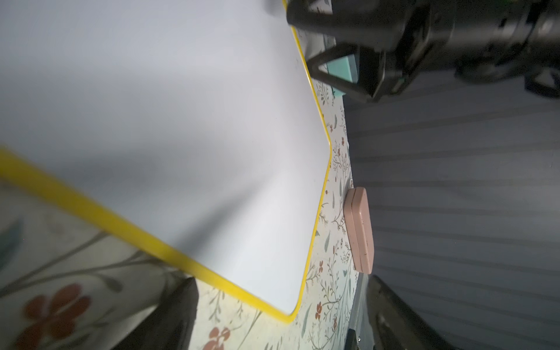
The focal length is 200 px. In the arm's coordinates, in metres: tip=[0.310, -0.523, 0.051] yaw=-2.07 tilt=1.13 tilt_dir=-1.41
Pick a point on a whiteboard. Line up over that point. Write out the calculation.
Whiteboard: pixel (158, 102)
Where the gripper would land: (225, 271)
Error right in the picture ≈ -0.044 m
Error up in the picture ≈ 0.077 m
Picture right, in the arm's axes = (cos(yaw), sin(yaw)) = (cos(-2.07), sin(-2.07)) = (-0.479, -0.878)
Picture up, in the arm's axes = (-sin(yaw), cos(yaw)) = (0.878, -0.479)
Move = error right * picture right + error up * picture up = -0.044 * (-0.479, -0.878) + 0.077 * (0.878, -0.479) = (0.089, 0.002) m
New position = tip + move = (0.310, -0.523) + (0.089, 0.002) = (0.399, -0.521) m
Length of the move = sqrt(0.089^2 + 0.002^2) = 0.089 m
Lined up already (within 0.02 m)? 0.089 >= 0.02, so no
